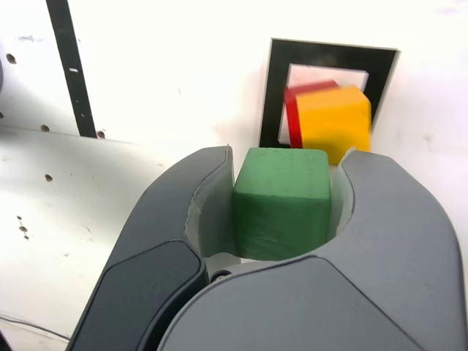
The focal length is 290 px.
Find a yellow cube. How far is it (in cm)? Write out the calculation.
Location: (335, 115)
Edges: (300, 132), (370, 120)
Size in pixels = sqrt((370 - 300)**2 + (132 - 120)**2) = 71 px
Actual size ~ 4.0 cm
Distance from the camera = focal length * actual size / size in pixels = 290 * 4.0 / 71 = 16.3 cm
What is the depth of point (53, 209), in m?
0.37
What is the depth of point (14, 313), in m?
0.53
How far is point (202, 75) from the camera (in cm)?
24.8
